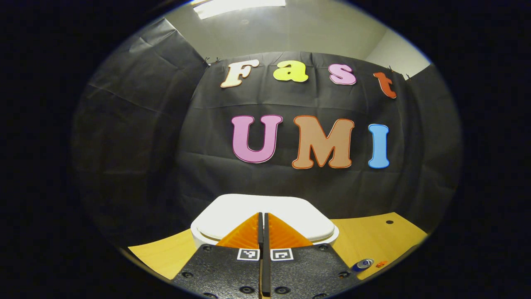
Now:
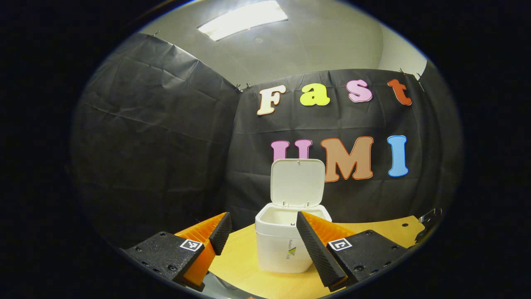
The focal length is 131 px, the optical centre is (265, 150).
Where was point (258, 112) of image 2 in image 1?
[222, 84]
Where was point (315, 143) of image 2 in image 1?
[287, 120]
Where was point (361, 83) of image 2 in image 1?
[346, 68]
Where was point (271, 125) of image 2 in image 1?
[234, 98]
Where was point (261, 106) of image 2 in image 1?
[227, 79]
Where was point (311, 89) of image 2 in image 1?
[288, 65]
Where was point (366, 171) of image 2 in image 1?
[344, 159]
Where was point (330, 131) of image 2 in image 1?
[305, 108]
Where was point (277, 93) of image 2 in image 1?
[248, 66]
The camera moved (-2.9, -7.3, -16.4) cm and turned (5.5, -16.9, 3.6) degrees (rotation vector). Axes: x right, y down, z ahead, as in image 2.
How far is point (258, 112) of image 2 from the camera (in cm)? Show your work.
Same point in image 1: (222, 84)
Lens distortion: too large to triangulate
Depth by eye ≈ 105.6 cm
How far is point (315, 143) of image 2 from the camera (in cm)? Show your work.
Same point in image 1: (287, 120)
Lens distortion: too large to triangulate
Depth by eye ≈ 77.0 cm
